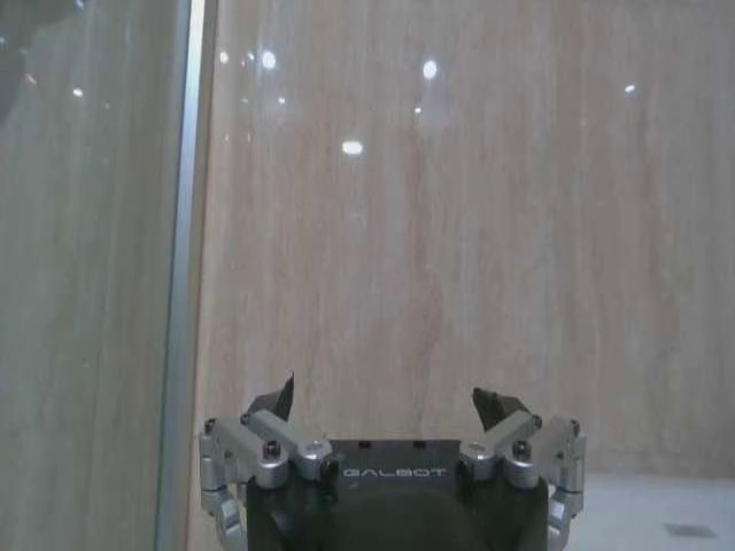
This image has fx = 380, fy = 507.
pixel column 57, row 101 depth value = 55 centimetres
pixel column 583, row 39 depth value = 55 centimetres
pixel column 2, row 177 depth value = 54 centimetres
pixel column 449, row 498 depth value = 11 centimetres
